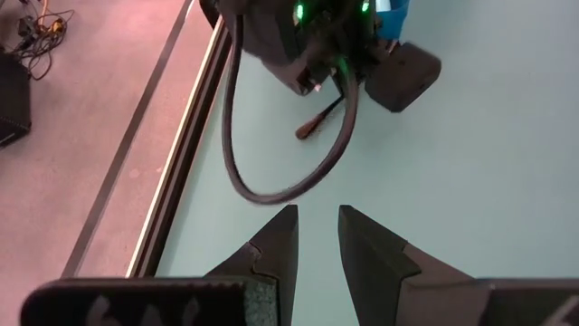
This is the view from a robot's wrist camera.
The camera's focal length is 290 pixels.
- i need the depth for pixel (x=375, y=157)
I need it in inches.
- ~13.1 in.
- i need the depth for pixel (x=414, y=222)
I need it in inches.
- ~11.7 in.
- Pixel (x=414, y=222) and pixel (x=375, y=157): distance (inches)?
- ~3.2 in.
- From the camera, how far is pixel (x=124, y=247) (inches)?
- ~54.6 in.
